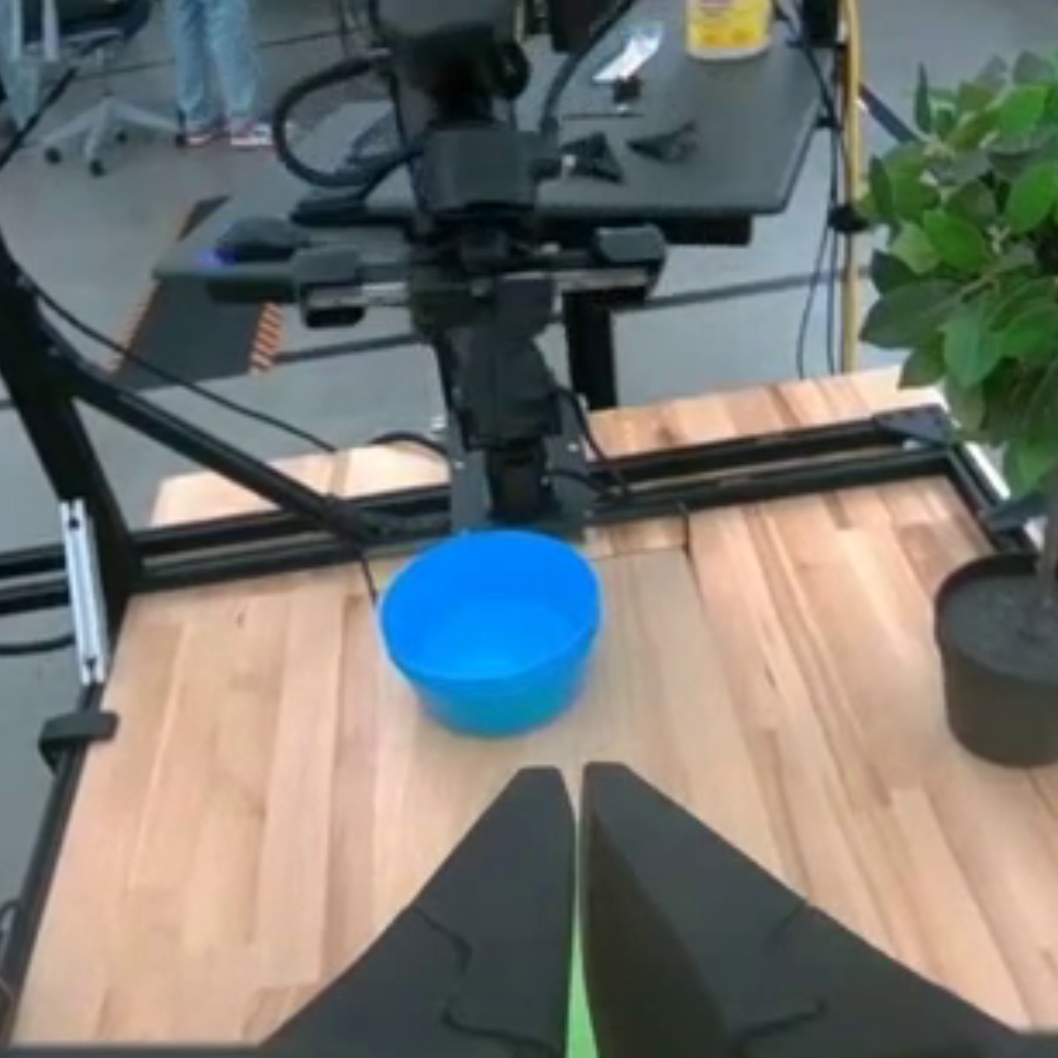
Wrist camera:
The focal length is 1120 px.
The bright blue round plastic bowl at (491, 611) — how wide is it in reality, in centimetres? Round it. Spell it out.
Twelve centimetres.
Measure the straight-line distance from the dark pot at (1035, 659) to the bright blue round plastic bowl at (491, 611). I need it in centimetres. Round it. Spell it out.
Thirty-three centimetres.
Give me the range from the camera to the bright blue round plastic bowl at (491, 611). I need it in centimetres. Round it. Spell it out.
Sixty-four centimetres.
